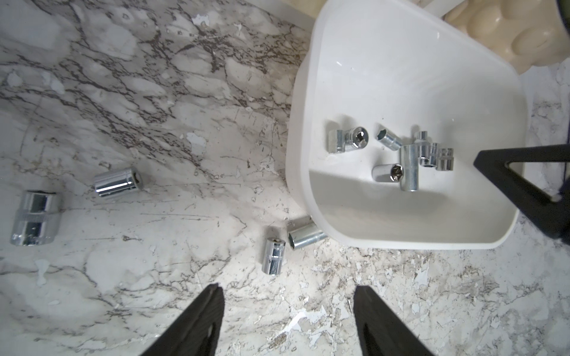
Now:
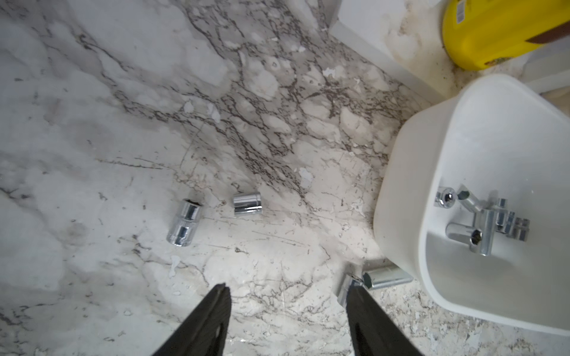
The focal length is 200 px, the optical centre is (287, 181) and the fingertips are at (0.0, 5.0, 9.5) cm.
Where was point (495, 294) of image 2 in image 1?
[426, 226]
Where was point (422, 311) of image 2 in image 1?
[363, 261]
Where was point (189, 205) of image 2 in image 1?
[33, 195]
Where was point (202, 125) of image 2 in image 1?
[40, 100]
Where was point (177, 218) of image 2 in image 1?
[19, 213]
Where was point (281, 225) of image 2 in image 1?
[177, 201]
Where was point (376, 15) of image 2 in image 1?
out of view
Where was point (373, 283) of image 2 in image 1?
[295, 241]
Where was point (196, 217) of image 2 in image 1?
[50, 208]
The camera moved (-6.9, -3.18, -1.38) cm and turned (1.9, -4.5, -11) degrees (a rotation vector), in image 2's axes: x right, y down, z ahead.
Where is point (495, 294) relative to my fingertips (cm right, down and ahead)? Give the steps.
Match in image 1: (426, 226)
Lens distortion: small
With the camera's turn undone = (426, 226) rotated by (-1.9, 4.5, 11) degrees = (439, 265)
Shift in x = 439 - 495 = -56 px
Pixels from centre = 439 - 287 = 152 px
Depth = (focal length · move right - pixels from centre · move ahead) / shift = (200 · (-6.9) - 152 · (-1.38)) / (-56) = (-1380 - (-209.76)) / (-56) = -1170.24 / (-56) = 20.9 cm
Right of the camera ≈ 21.8 cm
Down from the camera ≈ 11.1 cm
From the fingertips = (right, down, depth) - fingertips = (21.8, 11.1, 20.9) - (0.0, 5.0, 9.5) = (21.8, 6.1, 11.4) cm
Between the fingers? no
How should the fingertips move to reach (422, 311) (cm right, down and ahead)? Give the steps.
Match in image 1: (363, 261)
Lens distortion: small
With the camera's turn undone = (363, 261) rotated by (-1.9, 4.5, 11) degrees = (364, 287)
Shift in x = 364 - 422 = -58 px
Pixels from centre = 364 - 287 = 77 px
Depth = (focal length · move right - pixels from centre · move ahead) / shift = (200 · (-6.9) - 77 · (-1.38)) / (-58) = (-1380 - (-106.26)) / (-58) = -1273.74 / (-58) = 22.0 cm
Right of the camera ≈ 14.9 cm
Down from the camera ≈ 13.5 cm
From the fingertips = (right, down, depth) - fingertips = (14.9, 13.5, 22.0) - (0.0, 5.0, 9.5) = (14.9, 8.5, 12.5) cm
Between the fingers? no
